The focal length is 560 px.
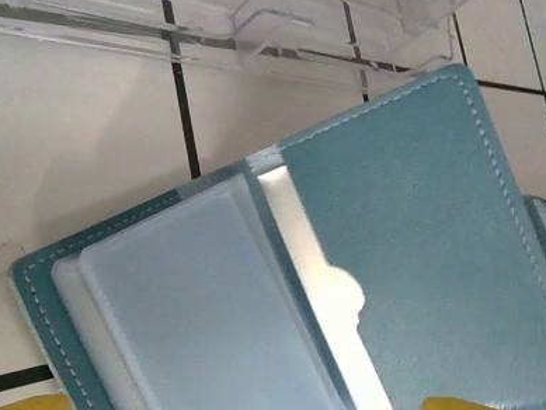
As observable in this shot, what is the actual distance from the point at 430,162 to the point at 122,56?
99mm

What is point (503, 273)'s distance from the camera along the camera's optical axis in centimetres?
15.1

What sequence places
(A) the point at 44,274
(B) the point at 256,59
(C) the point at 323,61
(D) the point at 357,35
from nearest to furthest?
1. (A) the point at 44,274
2. (B) the point at 256,59
3. (C) the point at 323,61
4. (D) the point at 357,35

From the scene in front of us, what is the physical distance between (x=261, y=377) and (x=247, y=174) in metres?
0.06

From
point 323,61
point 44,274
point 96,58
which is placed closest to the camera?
point 44,274

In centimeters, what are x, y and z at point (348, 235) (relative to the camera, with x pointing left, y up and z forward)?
(-2.2, -0.9, 16.8)

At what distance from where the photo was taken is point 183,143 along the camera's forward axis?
7.15 inches

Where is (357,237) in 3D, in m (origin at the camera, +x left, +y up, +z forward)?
(-0.025, -0.010, 0.167)

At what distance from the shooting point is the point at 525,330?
0.15 meters

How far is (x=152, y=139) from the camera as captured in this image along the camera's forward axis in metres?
0.17

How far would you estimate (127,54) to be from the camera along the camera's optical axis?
0.573 ft

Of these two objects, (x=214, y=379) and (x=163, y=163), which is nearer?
(x=214, y=379)

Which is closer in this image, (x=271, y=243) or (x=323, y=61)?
(x=271, y=243)

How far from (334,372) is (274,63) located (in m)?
0.12

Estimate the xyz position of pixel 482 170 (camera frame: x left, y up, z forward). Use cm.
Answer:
(-5.6, 0.9, 15.4)

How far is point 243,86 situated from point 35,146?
8.3 cm

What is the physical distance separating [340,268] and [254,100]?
0.242ft

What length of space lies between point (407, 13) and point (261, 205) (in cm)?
16.9

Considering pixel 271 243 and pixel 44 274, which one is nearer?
pixel 44 274

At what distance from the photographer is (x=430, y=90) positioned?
0.15 meters

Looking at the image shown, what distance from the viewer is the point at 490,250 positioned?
0.15 meters

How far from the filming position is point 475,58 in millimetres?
334

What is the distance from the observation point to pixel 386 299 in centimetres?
16.7
